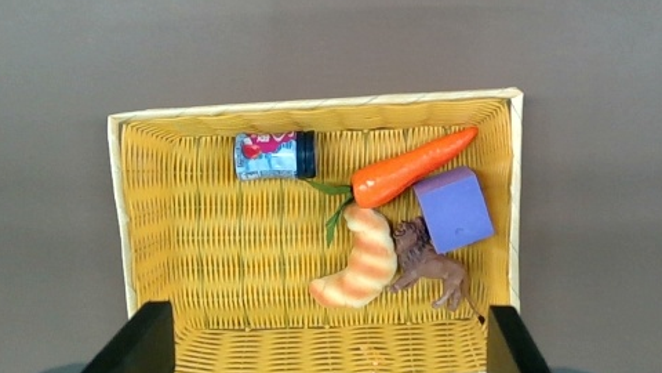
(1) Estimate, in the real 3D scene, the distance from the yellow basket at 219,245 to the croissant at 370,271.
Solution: It's about 16.5 cm.
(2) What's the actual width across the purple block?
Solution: About 5.9 cm, judging by the image.
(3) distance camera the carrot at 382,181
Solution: 53.0 cm.
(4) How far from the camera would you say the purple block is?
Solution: 52.2 cm from the camera.
